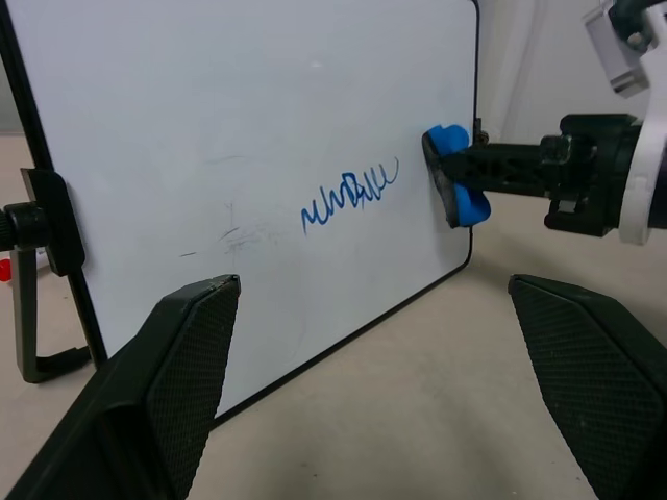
Prompt: Between point (324,485) and point (574,369), what's the distance?
A) 12.7 centimeters B) 3.2 centimeters C) 6.3 centimeters
Response: A

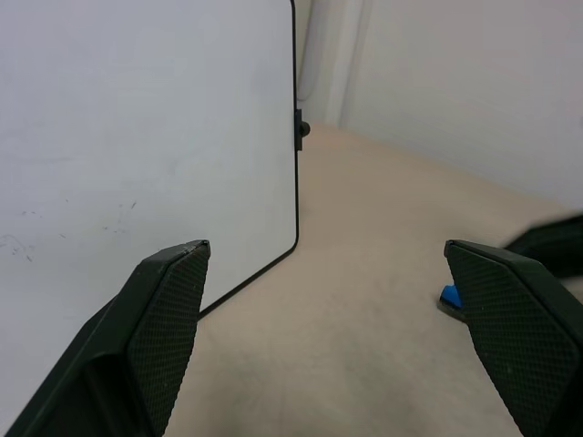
Prompt: Between point (80,225) and point (12,205), what's the distance?
A) 2.8 centimeters B) 4.6 centimeters
Response: A

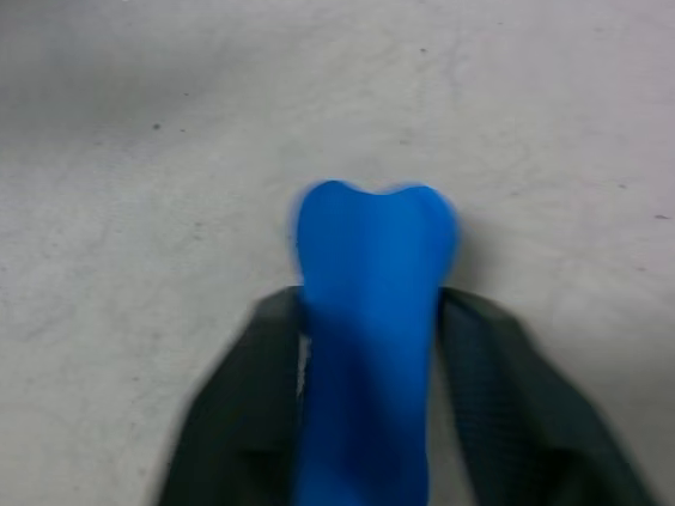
Prompt: Between point (619,273) and point (318,276), what's the distance?
A) 7.3 centimeters B) 2.0 centimeters C) 3.8 centimeters D) 1.1 centimeters
Response: A

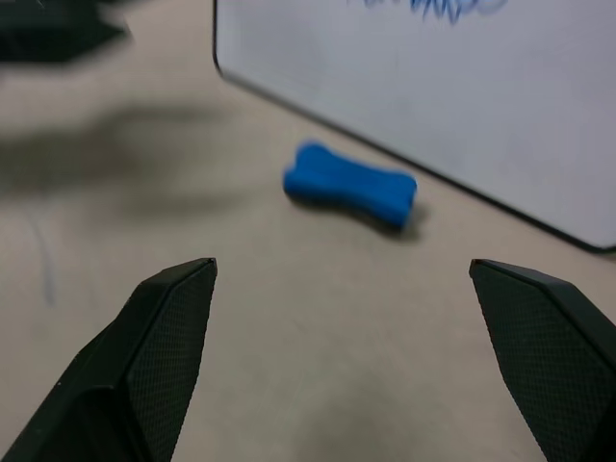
Prompt: Between point (386,382) and point (437,235), what's the distance?
A) 13.8 centimeters B) 3.6 centimeters C) 8.8 centimeters D) 5.6 centimeters
Response: C

